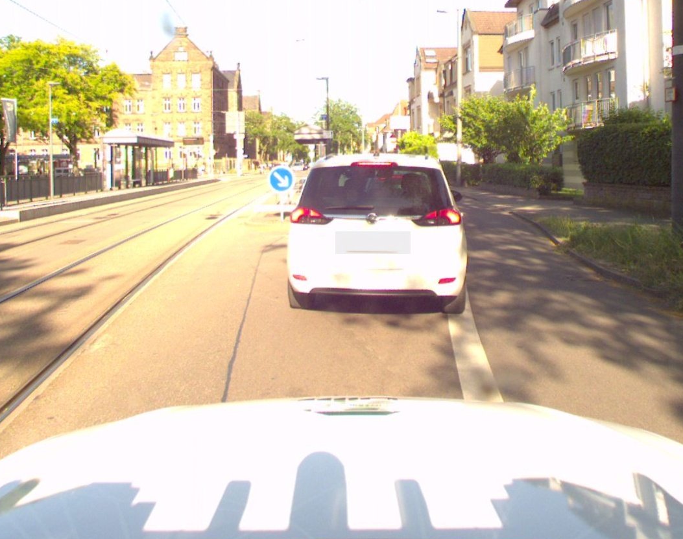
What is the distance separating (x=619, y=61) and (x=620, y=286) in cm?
2006

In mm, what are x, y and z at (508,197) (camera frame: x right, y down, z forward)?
(6566, -2854, 24459)

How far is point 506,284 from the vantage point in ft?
26.8

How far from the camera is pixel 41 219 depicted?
735 inches

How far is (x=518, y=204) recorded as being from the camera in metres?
21.2

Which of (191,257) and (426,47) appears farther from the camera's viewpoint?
(426,47)

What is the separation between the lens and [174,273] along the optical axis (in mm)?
8993

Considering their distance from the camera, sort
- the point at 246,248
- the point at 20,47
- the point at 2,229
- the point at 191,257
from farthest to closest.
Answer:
the point at 20,47 > the point at 2,229 > the point at 246,248 > the point at 191,257

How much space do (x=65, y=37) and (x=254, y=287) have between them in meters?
55.9

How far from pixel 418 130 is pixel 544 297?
63.4m

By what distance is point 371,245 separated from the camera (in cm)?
603

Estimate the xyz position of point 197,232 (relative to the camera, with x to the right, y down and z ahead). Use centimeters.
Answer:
(-320, -86, 1409)

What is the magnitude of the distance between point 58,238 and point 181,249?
383 cm

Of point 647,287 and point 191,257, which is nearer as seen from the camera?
point 647,287

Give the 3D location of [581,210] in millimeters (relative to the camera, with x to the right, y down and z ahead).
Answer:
(6560, -1658, 17159)

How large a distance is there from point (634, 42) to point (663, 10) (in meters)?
1.62

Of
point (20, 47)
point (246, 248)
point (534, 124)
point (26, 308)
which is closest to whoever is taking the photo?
point (26, 308)

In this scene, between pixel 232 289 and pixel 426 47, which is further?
pixel 426 47

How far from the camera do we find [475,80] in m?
47.8

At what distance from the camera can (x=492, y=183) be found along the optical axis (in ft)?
94.5

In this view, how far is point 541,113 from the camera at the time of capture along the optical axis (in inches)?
1113

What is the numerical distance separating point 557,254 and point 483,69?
1607 inches

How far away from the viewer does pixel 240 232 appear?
543 inches
